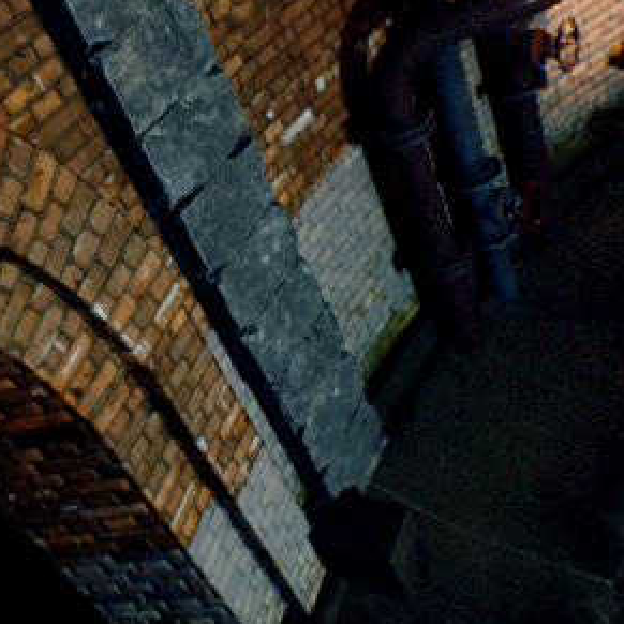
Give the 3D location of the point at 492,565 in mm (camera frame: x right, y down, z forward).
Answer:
(955, 1418, 4387)

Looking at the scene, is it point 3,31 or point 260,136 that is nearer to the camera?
point 3,31

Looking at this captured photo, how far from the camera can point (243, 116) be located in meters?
3.27

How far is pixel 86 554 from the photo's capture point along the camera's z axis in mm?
3524

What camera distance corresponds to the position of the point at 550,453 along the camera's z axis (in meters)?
4.83

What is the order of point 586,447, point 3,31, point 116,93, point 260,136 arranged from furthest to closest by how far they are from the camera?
point 586,447
point 260,136
point 116,93
point 3,31

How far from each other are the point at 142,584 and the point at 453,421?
2344 mm

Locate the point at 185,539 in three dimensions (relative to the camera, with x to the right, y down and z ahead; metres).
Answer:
(-0.64, 1.09, 3.39)

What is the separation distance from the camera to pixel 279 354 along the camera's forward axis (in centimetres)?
368

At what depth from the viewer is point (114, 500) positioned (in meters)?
3.19

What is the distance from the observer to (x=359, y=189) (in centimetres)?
449

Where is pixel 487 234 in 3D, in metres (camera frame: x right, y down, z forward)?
(1.16, -0.56, 5.13)

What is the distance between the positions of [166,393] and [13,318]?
33.3 inches

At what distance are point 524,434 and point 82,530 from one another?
293 centimetres

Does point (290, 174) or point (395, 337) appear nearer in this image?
point (290, 174)

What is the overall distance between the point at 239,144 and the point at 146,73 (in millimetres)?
705

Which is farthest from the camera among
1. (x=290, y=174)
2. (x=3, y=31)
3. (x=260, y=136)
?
(x=290, y=174)

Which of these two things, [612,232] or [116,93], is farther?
[612,232]

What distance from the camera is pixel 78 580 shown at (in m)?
3.71

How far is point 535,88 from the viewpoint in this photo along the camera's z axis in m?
4.86

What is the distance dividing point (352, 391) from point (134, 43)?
8.29 ft

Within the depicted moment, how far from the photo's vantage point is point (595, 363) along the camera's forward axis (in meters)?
5.23

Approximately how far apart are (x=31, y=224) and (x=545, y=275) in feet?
14.2
